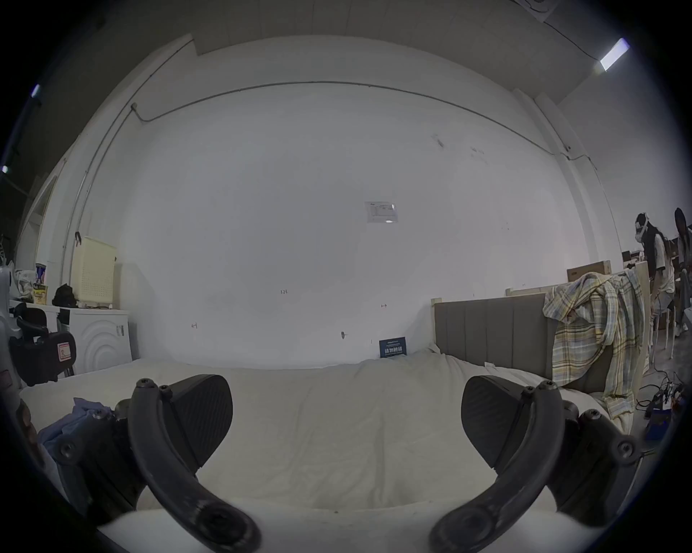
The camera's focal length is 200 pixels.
distance camera pixel (317, 268)
Answer:
Approximately 4.1 feet.
Let me know the depth of pixel (437, 288).
Answer:
Approximately 4.4 feet.
So how far away from us is pixel (275, 353) in this picture?
Answer:
Approximately 3.7 feet.
Could you estimate how far pixel (326, 372) is from the camera?
Answer:
Approximately 3.2 feet.
Pixel (517, 216) — depth?
Answer:
Approximately 5.2 feet.
whats closer to the camera pixel (336, 156) or pixel (264, 277)
Answer:
Pixel (264, 277).
How far is it from pixel (264, 277) over to pixel (326, 372)?
Answer:
Approximately 2.2 feet.
